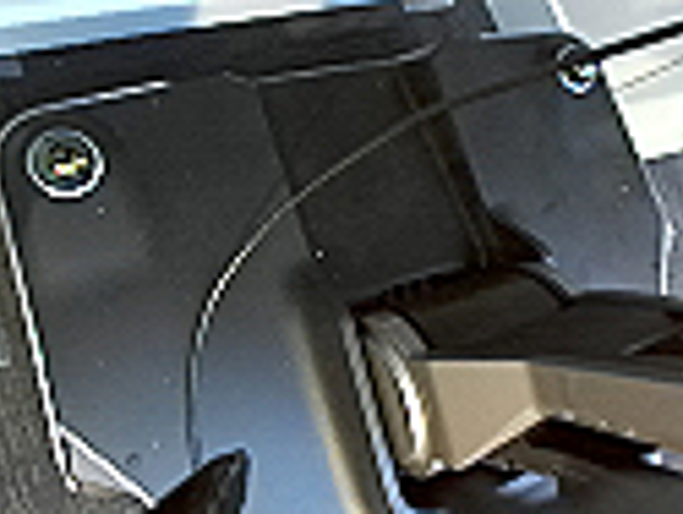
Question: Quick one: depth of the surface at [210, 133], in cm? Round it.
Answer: 43cm

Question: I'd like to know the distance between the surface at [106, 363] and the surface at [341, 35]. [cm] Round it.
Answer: 65cm

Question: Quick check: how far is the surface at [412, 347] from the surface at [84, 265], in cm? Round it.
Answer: 26cm

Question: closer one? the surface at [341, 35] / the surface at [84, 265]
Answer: the surface at [84, 265]

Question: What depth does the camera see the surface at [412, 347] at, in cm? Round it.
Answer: 35cm

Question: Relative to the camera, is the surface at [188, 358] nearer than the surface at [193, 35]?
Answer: yes

